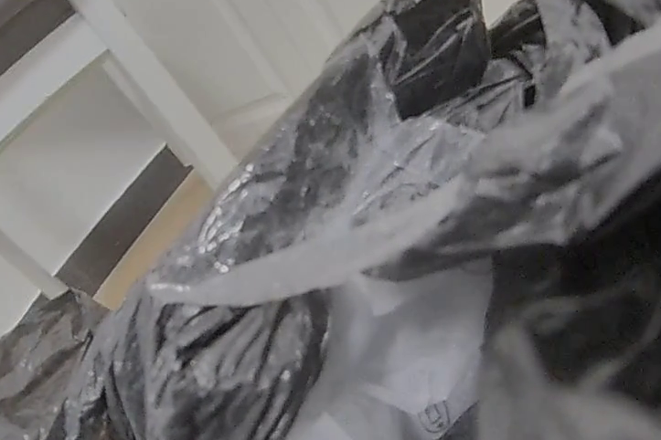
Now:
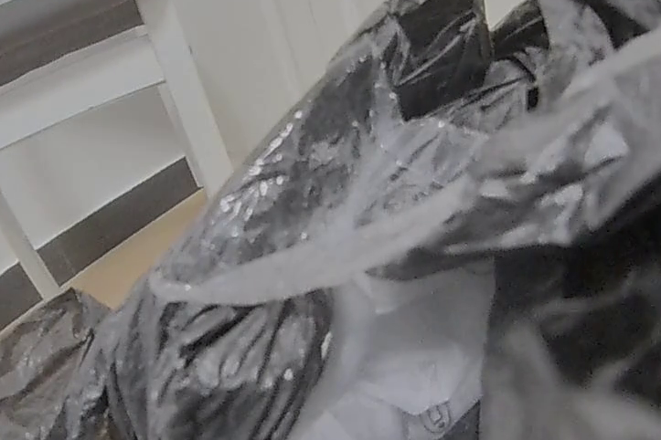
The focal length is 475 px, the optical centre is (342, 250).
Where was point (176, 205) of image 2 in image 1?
[169, 198]
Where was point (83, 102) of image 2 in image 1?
[36, 98]
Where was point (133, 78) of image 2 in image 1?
[76, 58]
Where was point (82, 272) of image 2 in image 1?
[102, 286]
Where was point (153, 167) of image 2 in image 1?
[139, 163]
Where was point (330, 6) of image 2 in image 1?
out of view
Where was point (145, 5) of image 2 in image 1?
out of view
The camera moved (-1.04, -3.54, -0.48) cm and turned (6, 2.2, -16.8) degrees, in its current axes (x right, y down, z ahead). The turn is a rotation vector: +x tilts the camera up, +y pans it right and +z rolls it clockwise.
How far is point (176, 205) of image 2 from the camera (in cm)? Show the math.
In image 1: (169, 198)
Lens distortion: too large to triangulate
Estimated depth ≈ 106.4 cm
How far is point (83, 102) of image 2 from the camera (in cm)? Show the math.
In image 1: (36, 98)
Lens distortion: too large to triangulate
Estimated depth ≈ 32.2 cm
